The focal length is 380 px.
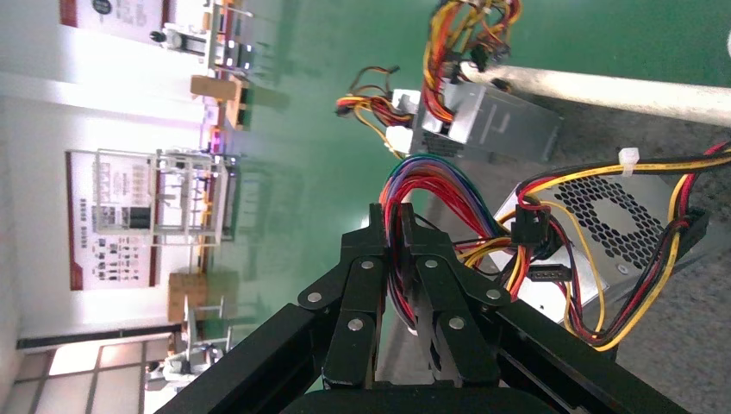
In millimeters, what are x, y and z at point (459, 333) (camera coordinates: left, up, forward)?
(-22, -30, 91)

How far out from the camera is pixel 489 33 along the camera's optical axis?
16.58 inches

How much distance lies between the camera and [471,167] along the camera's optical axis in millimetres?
583

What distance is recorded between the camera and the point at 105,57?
5357 mm

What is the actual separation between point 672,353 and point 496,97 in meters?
0.30

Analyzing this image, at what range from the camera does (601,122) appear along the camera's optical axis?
42.3cm

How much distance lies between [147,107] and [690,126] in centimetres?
673.5

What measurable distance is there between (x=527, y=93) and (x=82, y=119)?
6752mm

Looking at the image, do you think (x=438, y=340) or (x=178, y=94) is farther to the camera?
(x=178, y=94)

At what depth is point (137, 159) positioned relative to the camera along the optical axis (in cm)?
573.8

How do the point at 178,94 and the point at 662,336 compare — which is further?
the point at 178,94

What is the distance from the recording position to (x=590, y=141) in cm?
43.4

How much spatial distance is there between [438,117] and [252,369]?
38.8 cm

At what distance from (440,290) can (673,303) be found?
37.5cm

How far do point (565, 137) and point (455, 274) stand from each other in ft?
1.38

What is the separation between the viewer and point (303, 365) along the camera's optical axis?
0.325 feet

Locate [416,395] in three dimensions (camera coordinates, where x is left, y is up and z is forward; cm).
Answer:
(-0.9, -3.4, 7.0)

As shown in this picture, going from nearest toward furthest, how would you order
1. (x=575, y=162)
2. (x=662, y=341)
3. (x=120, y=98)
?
(x=662, y=341) → (x=575, y=162) → (x=120, y=98)

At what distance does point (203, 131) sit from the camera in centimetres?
615.2

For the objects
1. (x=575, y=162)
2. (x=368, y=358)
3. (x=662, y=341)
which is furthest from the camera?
(x=575, y=162)

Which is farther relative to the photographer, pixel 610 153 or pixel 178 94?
pixel 178 94

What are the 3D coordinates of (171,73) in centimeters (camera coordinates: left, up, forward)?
(302.2, 213.8, 578.4)

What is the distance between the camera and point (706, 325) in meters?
0.34
